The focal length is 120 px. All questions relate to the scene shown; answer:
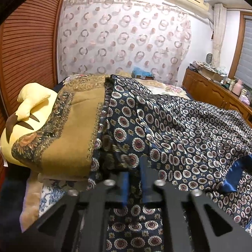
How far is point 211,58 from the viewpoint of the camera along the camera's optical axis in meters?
1.562

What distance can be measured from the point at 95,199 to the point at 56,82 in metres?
1.278

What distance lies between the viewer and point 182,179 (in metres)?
0.148

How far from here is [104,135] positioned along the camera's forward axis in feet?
0.427

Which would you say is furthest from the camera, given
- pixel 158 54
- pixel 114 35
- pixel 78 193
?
pixel 158 54

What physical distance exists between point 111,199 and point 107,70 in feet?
6.815

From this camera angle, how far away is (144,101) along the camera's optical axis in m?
0.182

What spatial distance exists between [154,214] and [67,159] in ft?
0.390

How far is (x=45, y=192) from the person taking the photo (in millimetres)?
119

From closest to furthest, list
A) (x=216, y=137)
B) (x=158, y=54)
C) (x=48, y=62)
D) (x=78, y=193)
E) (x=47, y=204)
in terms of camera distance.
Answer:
1. (x=78, y=193)
2. (x=47, y=204)
3. (x=216, y=137)
4. (x=48, y=62)
5. (x=158, y=54)

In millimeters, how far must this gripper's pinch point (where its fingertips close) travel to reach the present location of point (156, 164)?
29

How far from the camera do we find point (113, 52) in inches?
66.19

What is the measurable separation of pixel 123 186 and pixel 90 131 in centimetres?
9.1

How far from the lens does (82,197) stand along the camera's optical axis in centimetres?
6.3

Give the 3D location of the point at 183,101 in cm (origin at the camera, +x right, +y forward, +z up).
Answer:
(16.0, 30.2, 6.9)

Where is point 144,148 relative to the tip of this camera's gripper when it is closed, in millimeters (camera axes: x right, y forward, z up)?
(12, 5, 13)

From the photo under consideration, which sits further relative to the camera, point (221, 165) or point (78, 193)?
point (221, 165)

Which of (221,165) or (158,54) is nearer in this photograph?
(221,165)

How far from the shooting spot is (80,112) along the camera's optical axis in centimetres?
18.0

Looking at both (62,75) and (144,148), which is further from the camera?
(62,75)

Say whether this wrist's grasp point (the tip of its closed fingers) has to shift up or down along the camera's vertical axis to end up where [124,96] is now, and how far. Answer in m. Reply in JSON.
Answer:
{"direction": "up", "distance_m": 0.080}

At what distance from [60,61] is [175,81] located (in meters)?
2.149

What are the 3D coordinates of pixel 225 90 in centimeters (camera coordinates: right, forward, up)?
(134.2, 115.6, 51.0)

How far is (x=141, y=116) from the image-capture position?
0.538ft

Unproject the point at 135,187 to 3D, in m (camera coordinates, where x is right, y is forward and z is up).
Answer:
(0.009, 0.115, -0.066)

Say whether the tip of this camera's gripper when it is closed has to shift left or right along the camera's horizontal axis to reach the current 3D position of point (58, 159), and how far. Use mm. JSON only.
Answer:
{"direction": "left", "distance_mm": 86}

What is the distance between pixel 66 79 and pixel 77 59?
0.849 m
